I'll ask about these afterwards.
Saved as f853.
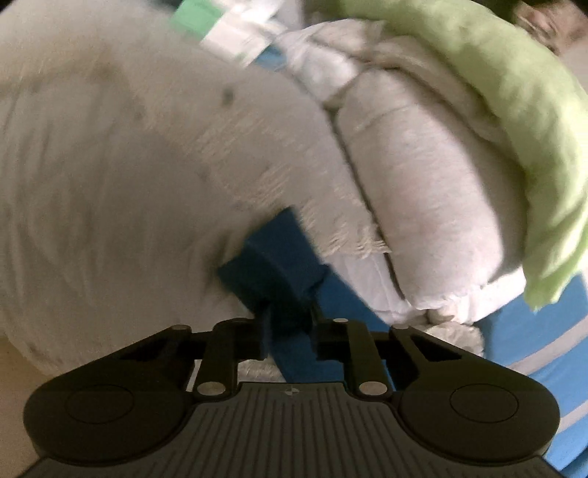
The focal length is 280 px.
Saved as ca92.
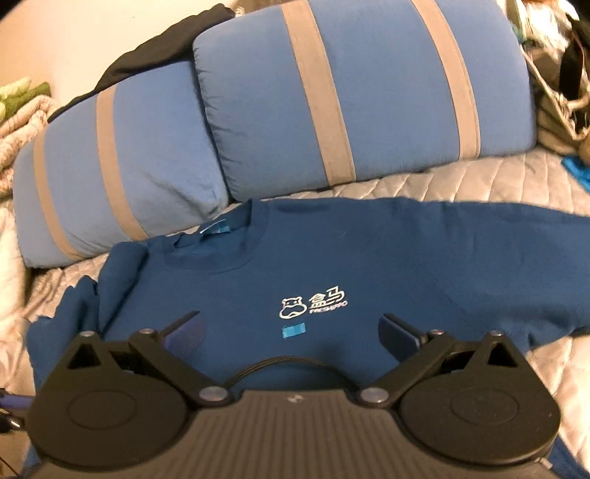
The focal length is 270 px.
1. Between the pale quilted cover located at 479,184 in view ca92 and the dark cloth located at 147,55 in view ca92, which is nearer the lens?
The pale quilted cover.
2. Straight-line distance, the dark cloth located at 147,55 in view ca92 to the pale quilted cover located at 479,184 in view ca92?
0.579m.
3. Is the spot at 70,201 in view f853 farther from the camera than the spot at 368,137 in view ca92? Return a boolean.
False
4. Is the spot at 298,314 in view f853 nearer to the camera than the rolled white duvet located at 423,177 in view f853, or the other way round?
The spot at 298,314 in view f853.
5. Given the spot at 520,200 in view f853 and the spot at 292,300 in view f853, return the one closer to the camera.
The spot at 292,300 in view f853.
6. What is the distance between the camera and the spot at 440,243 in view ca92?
0.241m.
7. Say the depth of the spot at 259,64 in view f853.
0.311m.
